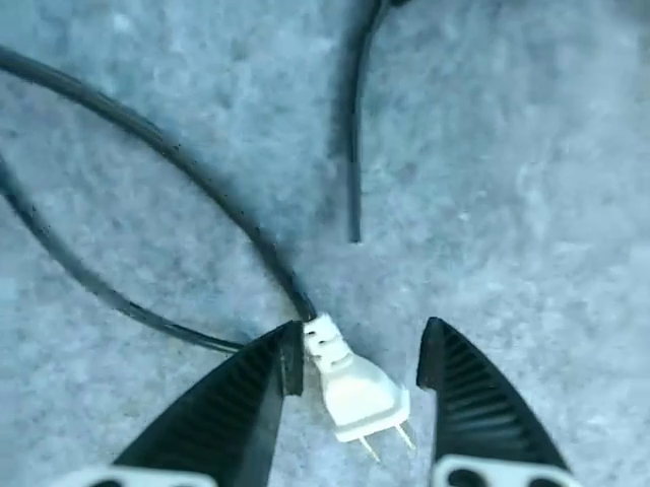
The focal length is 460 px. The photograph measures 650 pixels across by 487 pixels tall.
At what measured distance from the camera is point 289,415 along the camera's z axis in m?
0.144

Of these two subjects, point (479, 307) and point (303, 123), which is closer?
point (303, 123)

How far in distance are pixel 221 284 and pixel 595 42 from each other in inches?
4.62

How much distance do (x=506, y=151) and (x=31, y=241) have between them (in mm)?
126

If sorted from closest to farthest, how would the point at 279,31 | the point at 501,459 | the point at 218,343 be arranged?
the point at 501,459 → the point at 279,31 → the point at 218,343

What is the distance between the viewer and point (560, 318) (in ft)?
0.484

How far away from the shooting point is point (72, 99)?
10.5cm

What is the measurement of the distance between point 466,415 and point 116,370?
9.7 centimetres

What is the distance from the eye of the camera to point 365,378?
5.18 inches

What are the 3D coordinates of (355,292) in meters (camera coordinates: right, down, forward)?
(0.006, 0.014, 0.133)

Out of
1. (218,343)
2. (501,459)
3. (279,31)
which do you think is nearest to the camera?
(501,459)

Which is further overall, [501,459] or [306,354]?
[306,354]

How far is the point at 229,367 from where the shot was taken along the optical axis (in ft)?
0.335

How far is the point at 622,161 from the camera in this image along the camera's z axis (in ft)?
0.431

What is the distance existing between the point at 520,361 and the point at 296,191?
0.308 feet

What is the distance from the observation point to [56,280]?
0.119 metres

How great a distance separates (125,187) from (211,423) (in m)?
0.062

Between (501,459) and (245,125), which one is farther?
(245,125)

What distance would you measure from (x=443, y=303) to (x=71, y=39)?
11.7cm

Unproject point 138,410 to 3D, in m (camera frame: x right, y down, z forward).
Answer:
(-0.058, 0.049, 0.136)

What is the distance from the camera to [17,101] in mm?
104

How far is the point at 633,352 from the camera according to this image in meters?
0.158

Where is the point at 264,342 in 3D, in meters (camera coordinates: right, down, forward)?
(-0.017, 0.024, 0.111)
